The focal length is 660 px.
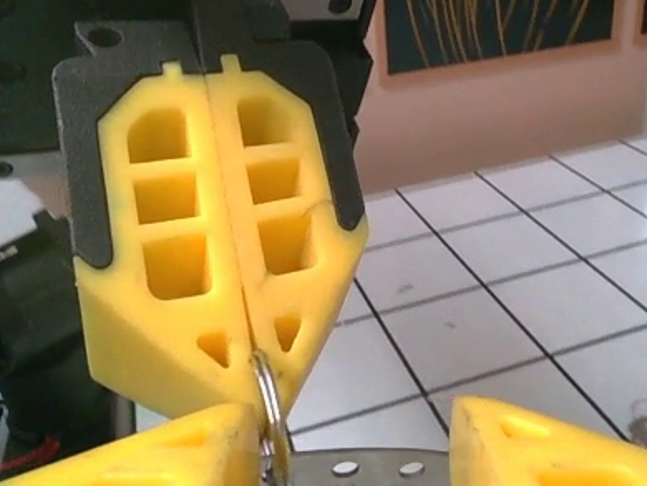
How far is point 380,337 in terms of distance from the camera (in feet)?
1.728

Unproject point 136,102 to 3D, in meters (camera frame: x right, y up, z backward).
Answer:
(-0.033, 0.025, -0.114)

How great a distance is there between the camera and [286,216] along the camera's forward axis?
4.54 inches

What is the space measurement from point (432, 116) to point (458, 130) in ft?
0.135

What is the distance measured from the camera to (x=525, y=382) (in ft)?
1.535

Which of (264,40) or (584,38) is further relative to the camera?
(584,38)

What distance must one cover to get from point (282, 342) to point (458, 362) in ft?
1.323

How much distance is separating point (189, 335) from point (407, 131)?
71.3 cm

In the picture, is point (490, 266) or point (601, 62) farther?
point (601, 62)

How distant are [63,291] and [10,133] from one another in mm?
283

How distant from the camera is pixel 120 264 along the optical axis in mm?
105

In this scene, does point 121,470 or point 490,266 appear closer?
point 121,470

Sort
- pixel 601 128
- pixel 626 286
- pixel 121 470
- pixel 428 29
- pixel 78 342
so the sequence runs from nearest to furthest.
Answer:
pixel 121 470 < pixel 78 342 < pixel 626 286 < pixel 428 29 < pixel 601 128

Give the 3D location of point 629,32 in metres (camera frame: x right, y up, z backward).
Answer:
(0.396, 0.272, -0.818)

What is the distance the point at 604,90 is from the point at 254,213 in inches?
33.47

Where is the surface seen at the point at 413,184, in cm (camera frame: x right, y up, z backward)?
(11.3, 7.3, -81.4)

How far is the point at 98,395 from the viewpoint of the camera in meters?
0.453

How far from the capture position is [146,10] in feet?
0.424

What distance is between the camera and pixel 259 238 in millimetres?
115

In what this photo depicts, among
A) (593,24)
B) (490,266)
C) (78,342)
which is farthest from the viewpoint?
(593,24)

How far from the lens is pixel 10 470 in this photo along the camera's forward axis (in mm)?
431

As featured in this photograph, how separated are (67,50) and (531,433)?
0.110 meters

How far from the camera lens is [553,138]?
0.850 metres
